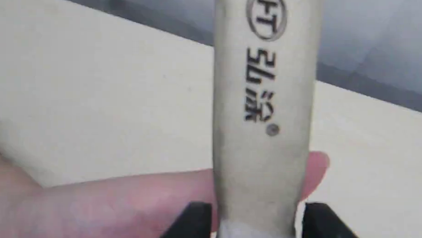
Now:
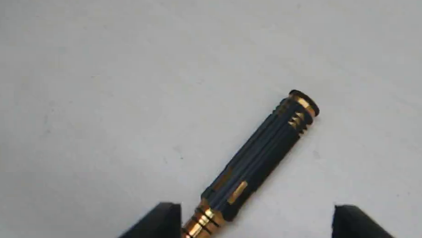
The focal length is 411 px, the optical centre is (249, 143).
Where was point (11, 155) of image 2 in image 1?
out of view
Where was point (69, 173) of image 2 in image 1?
out of view
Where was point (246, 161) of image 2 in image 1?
out of view
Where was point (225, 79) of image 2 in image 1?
out of view
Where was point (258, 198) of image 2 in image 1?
out of view
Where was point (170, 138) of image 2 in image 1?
out of view
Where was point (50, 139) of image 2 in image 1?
out of view
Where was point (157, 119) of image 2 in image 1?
out of view
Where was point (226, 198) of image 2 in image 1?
out of view
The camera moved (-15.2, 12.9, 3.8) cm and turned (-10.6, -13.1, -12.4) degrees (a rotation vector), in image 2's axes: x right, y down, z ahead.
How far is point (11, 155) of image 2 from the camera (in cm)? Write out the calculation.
In image 1: out of view, so can't triangulate
Estimated depth ≈ 21.6 cm
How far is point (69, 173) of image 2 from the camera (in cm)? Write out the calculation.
In image 1: out of view, so can't triangulate
Estimated depth ≈ 21.1 cm
